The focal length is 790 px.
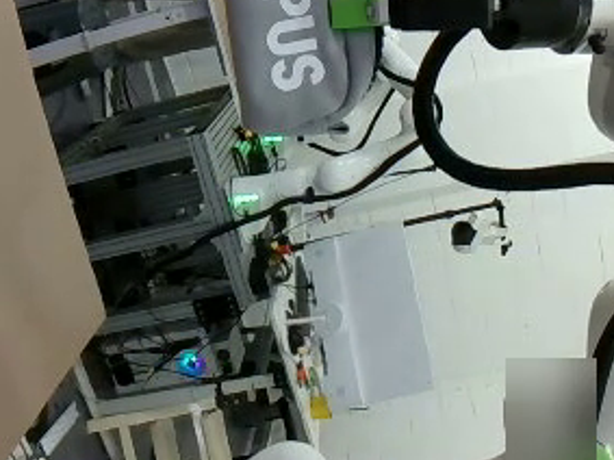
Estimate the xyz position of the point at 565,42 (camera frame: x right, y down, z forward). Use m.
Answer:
(0.185, -0.137, 0.538)

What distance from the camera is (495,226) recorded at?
409.8 centimetres

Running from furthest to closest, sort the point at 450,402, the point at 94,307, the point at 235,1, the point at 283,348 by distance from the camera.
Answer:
1. the point at 450,402
2. the point at 283,348
3. the point at 94,307
4. the point at 235,1

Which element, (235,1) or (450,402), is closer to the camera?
(235,1)

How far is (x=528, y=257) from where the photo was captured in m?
4.289

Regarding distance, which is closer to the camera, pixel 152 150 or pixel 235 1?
pixel 235 1

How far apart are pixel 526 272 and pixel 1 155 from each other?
151.45 inches

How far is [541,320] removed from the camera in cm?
439.6

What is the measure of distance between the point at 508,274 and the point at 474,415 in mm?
852

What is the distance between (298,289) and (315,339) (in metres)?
0.189

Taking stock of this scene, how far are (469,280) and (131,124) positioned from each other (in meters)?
2.245

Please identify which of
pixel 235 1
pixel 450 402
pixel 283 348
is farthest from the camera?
pixel 450 402

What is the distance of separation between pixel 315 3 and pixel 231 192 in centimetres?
202.1

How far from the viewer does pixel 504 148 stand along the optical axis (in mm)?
4227

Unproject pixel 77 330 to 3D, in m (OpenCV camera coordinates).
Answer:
(-0.281, 0.121, 0.929)

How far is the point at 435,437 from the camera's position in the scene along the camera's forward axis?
151.95 inches

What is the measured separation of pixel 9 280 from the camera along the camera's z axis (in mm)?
792

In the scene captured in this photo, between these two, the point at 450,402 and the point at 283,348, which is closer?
the point at 283,348

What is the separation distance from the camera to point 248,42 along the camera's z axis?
492 millimetres

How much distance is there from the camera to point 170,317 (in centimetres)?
253.7

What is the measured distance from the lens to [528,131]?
4.172 metres

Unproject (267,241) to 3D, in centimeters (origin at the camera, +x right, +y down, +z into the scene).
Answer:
(-12.9, 3.8, 259.3)

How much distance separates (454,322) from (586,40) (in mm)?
4029
